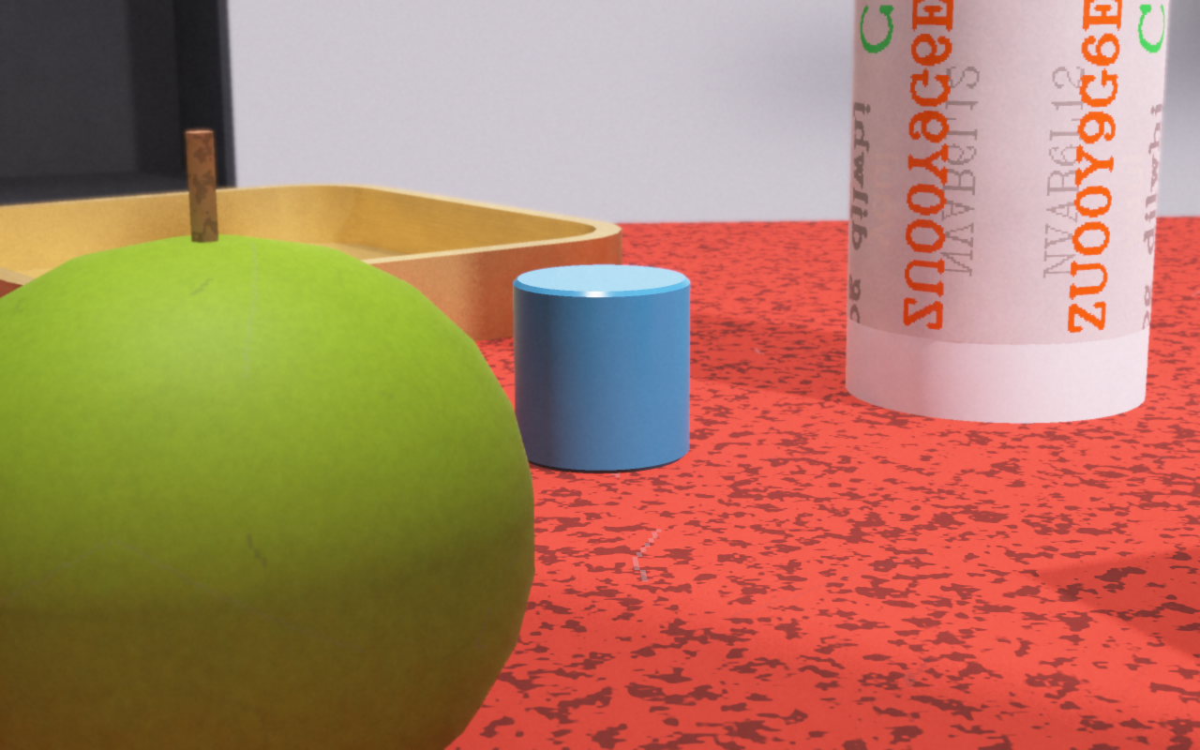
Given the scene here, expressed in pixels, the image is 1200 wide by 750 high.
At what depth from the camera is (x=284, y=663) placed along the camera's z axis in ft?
0.486

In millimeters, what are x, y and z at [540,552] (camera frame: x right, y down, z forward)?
(-9, 26, 260)

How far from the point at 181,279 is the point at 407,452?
2.5cm

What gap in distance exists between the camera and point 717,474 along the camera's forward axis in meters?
0.301

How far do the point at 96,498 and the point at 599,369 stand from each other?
0.158m

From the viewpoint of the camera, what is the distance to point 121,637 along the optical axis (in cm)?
14.5

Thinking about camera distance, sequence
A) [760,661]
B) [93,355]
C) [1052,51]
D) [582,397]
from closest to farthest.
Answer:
[93,355] → [760,661] → [582,397] → [1052,51]

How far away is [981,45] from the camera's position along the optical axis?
32.3 cm

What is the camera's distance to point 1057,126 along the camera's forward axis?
1.062 feet

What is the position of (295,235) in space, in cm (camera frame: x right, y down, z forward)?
(-9.3, -4.3, 55.4)

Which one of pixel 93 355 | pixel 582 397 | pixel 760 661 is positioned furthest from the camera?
pixel 582 397

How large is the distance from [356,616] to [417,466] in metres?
0.014

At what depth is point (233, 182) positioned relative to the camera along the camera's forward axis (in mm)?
1357

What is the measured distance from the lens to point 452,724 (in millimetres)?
166

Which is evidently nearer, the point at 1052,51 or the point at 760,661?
the point at 760,661

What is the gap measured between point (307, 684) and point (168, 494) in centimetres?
2.0

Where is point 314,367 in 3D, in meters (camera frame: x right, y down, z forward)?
(-0.024, -0.001, 0.153)

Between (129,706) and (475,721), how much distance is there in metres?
0.060

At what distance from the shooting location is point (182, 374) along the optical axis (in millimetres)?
149

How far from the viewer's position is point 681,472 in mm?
302

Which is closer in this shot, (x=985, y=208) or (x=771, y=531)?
(x=771, y=531)

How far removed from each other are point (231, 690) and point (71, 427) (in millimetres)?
25

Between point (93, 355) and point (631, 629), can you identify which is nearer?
point (93, 355)
